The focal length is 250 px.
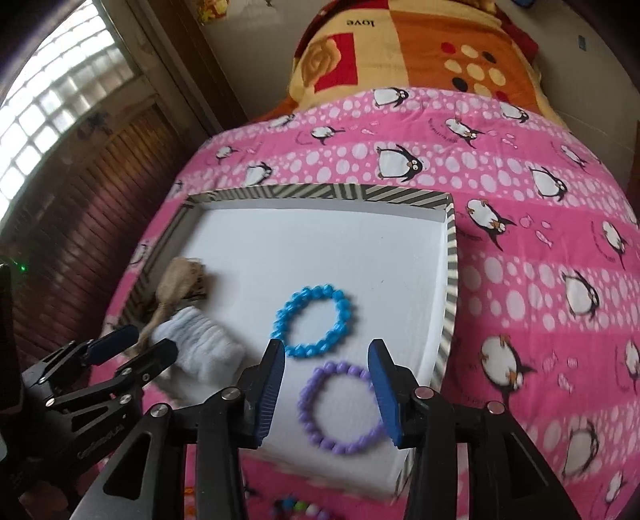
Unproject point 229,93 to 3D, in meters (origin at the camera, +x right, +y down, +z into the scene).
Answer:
(-0.283, -0.582, 0.546)

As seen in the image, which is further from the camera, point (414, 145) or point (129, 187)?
point (129, 187)

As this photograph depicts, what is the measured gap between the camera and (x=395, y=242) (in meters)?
0.210

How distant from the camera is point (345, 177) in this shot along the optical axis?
0.265 meters

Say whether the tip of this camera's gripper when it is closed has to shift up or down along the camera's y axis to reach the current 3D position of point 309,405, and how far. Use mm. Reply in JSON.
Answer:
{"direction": "down", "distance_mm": 51}

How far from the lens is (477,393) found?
13.6cm

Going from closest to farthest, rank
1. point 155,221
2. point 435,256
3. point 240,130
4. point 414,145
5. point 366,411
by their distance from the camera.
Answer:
point 366,411 < point 435,256 < point 414,145 < point 155,221 < point 240,130

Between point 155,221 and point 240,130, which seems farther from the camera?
point 240,130

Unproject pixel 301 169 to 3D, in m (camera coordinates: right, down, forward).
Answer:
(-0.027, -0.145, 0.290)

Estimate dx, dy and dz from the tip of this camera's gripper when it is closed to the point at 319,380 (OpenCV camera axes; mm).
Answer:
(-3, 32, 37)

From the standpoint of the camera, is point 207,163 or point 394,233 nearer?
point 394,233

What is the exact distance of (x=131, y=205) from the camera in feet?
1.368

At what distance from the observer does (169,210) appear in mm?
343

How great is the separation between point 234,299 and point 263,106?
26.91 inches

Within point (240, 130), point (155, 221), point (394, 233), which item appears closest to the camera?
point (394, 233)

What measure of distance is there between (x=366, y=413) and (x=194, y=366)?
13.4cm

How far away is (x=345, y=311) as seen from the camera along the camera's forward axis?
0.185 meters

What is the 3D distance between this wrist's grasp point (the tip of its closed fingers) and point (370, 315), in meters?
0.067

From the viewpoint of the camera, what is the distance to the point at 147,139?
40.0 cm

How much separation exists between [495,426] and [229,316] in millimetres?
219

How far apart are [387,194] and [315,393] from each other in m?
0.174

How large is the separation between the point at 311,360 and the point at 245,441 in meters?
0.119

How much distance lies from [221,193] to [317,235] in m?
0.143

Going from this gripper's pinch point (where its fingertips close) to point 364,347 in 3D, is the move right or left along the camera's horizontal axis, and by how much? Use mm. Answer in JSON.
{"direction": "right", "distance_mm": 30}

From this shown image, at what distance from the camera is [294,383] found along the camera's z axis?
17.5 centimetres

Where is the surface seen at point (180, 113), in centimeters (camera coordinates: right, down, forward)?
(-37.7, -45.4, 45.8)

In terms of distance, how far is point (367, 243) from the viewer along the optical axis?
0.217 metres
